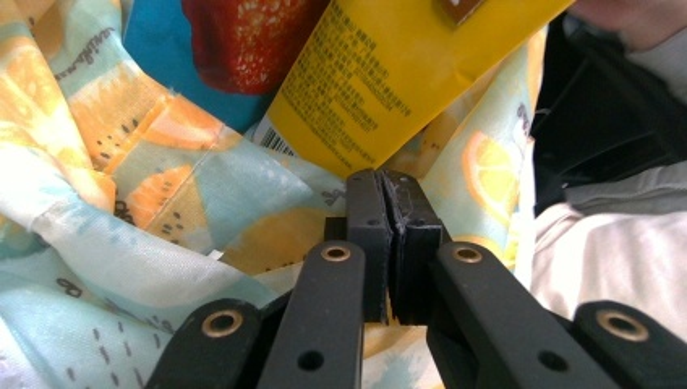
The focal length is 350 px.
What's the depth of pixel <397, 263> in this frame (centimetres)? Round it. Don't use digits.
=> eight centimetres
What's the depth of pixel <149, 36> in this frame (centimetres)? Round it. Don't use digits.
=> ten centimetres
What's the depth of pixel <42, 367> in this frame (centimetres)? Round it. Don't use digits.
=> eight centimetres
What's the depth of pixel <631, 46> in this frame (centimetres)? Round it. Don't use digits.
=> thirty-two centimetres
